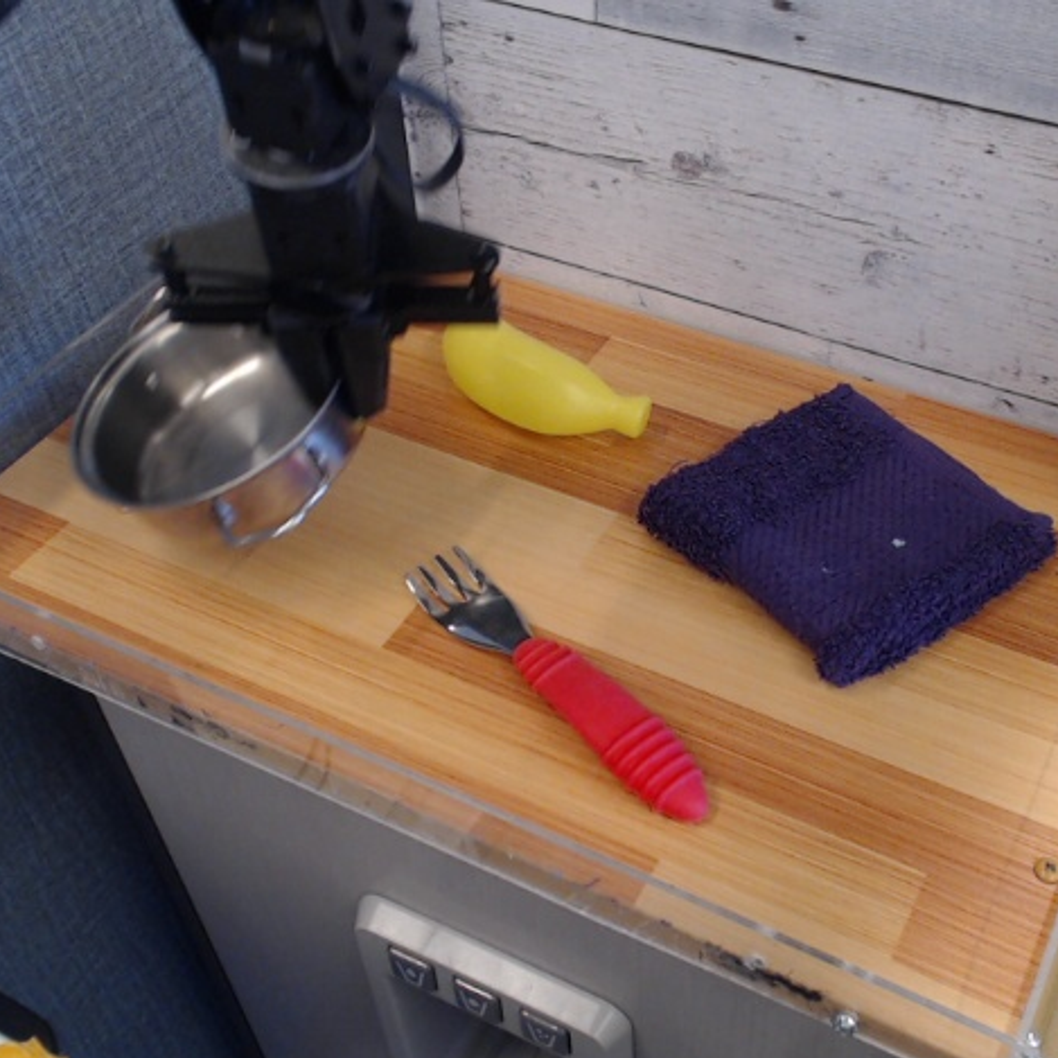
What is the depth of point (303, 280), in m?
0.405
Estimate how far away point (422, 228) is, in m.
0.419
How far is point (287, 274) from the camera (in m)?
0.405
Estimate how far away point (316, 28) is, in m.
0.346
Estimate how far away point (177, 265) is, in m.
0.406
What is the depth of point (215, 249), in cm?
41.0
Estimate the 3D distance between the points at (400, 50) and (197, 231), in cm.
8.9
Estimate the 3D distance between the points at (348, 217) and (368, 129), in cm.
2.6
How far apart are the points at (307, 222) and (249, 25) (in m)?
0.058
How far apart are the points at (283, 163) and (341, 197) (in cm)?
1.9
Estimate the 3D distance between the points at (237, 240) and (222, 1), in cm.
7.6
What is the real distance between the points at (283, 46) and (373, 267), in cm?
8.0
